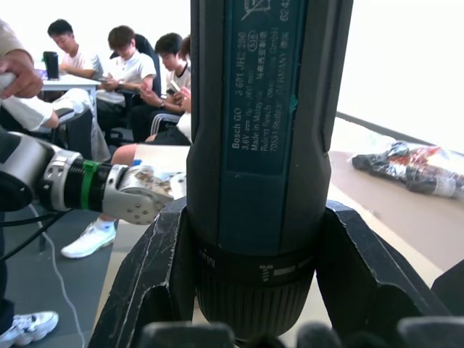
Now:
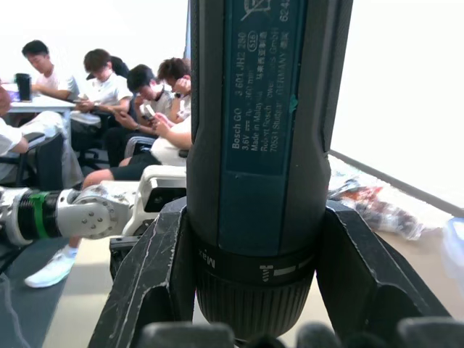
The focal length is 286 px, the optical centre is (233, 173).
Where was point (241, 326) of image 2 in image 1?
on the gripper
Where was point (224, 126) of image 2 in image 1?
on the gripper
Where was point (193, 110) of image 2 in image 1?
on the gripper
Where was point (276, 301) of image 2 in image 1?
on the gripper
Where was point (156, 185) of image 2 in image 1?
moved
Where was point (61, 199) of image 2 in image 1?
moved
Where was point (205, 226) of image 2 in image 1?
on the gripper
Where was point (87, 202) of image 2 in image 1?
moved
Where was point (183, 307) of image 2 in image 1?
on the gripper
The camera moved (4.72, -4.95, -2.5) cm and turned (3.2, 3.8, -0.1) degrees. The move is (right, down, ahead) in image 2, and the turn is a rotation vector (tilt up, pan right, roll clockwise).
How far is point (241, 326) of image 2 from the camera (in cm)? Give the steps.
In image 1: it moves with the camera, so can't triangulate
Depth ≈ 8.2 cm
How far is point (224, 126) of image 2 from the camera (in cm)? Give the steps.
In image 1: it moves with the camera, so can't triangulate
Depth ≈ 6.2 cm
